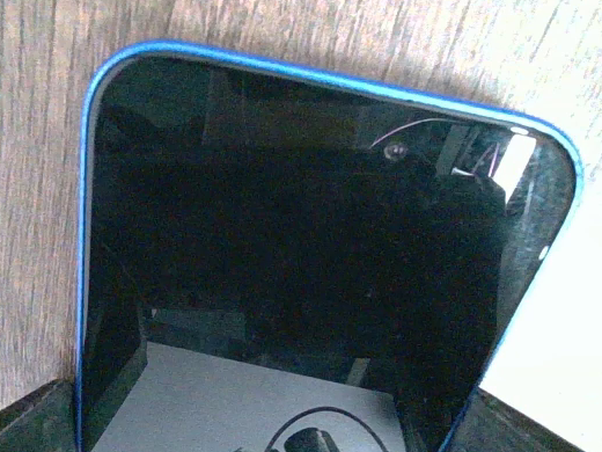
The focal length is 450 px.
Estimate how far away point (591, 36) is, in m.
0.064
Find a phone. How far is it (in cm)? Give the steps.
Location: (314, 247)
Opposite edges: (79, 281), (525, 290)
Size in the image = √((525 - 79)² + (290 - 281)²) = 446 px
Physical size ≈ 7.6 cm
Distance = focal length × physical size / size in the image = 450 × 7.6 / 446 = 7.7 cm
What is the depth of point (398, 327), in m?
0.080
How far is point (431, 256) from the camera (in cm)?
7.4
